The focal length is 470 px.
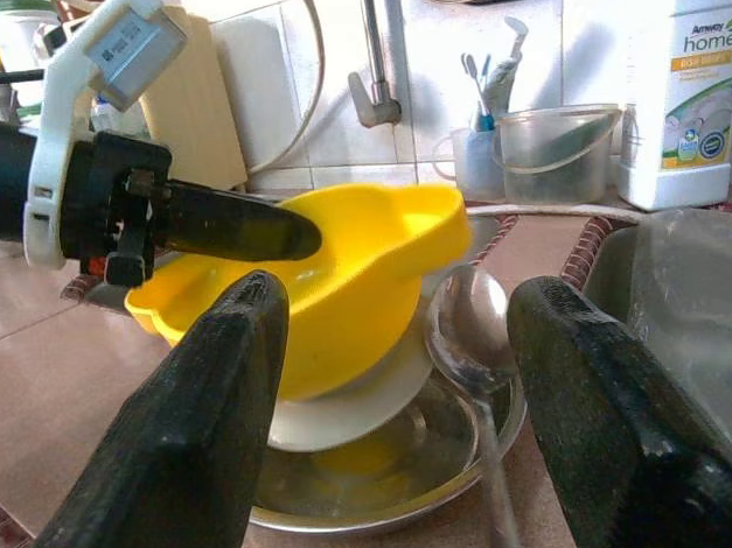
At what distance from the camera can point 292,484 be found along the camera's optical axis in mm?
199

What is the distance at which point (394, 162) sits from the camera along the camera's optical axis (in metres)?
0.667

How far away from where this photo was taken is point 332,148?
71.3 centimetres

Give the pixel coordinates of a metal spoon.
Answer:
(469, 328)

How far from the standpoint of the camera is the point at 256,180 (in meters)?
0.816

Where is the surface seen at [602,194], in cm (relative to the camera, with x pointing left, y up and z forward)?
(-23.1, 7.8, 45.6)

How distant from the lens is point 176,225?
198mm

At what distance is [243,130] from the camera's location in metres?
0.791

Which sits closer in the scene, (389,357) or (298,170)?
(389,357)

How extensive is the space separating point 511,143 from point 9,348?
47.6 centimetres

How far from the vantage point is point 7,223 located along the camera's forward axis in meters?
0.173

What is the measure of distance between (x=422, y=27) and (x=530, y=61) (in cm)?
14.1

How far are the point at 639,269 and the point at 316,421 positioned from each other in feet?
1.162

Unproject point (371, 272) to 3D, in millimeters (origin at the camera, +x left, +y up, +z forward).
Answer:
(-2, 1, 160)

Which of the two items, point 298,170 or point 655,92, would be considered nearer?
point 655,92

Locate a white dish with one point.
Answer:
(355,421)

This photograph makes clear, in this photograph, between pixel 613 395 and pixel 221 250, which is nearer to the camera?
pixel 613 395

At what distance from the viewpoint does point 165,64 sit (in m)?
0.181

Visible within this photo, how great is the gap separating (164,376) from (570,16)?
56.3 centimetres
